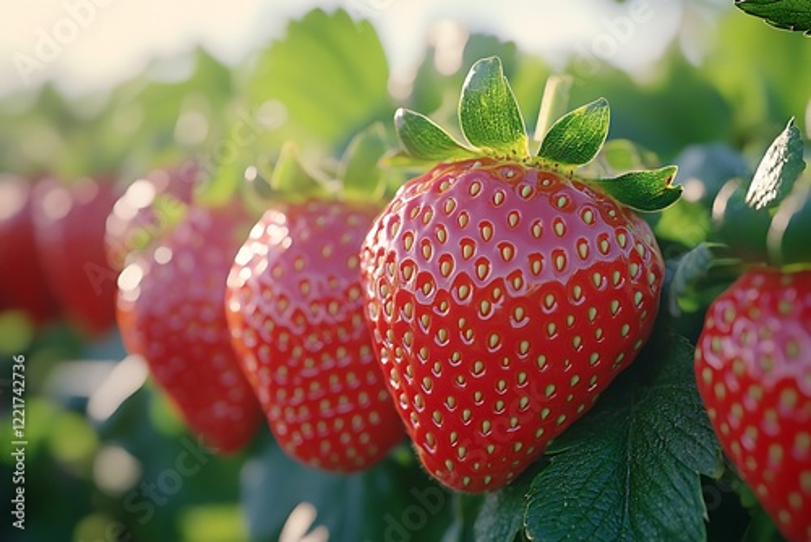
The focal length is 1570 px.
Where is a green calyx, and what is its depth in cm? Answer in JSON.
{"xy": [511, 138], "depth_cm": 21.0}
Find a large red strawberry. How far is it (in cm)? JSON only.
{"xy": [506, 286], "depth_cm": 20.2}
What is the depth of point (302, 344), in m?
0.237
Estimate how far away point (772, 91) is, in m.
0.271
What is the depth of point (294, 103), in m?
0.311
